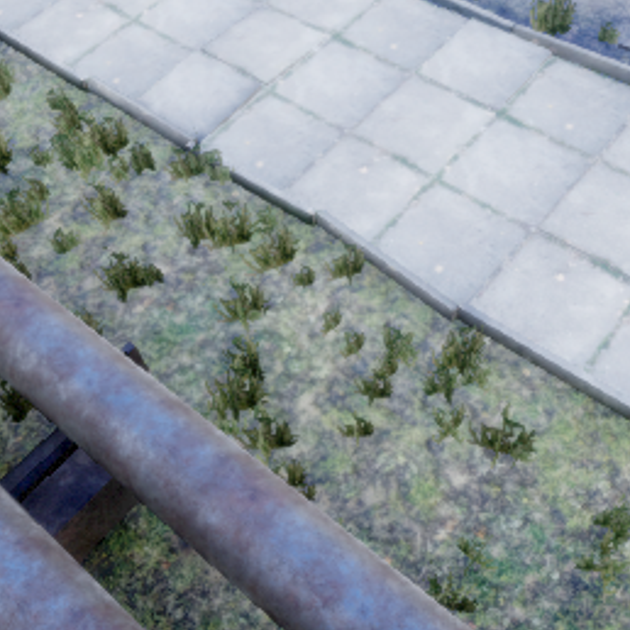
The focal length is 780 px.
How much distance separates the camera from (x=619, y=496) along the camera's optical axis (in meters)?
5.13

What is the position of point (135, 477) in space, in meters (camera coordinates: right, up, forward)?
(-0.98, -0.89, 4.28)

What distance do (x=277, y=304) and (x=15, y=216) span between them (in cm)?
248

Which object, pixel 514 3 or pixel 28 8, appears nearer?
pixel 514 3

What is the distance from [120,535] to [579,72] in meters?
5.83

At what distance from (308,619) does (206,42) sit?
632 cm

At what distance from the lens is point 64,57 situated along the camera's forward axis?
27.3ft

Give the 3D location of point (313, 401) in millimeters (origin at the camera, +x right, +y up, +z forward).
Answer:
(-4, -646, 5762)

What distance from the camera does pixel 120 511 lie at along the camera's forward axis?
5.32m

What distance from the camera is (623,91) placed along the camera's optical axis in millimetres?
7236

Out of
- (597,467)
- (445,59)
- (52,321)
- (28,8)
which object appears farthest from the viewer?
(28,8)

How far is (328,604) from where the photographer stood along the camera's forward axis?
371 centimetres

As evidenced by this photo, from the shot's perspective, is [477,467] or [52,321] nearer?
[52,321]

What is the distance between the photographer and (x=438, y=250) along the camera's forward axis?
253 inches

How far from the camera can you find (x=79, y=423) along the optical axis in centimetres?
448

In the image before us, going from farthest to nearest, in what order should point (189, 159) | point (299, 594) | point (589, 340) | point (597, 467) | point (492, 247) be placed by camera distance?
point (189, 159) → point (492, 247) → point (589, 340) → point (597, 467) → point (299, 594)

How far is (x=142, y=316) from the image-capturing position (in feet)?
20.8

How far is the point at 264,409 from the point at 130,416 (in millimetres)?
1331

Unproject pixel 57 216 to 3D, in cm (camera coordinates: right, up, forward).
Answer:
(-229, 88, 707)

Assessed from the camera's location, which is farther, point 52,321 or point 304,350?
point 304,350

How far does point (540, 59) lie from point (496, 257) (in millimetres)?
2422

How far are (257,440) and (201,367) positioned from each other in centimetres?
87

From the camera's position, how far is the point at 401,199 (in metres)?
6.77
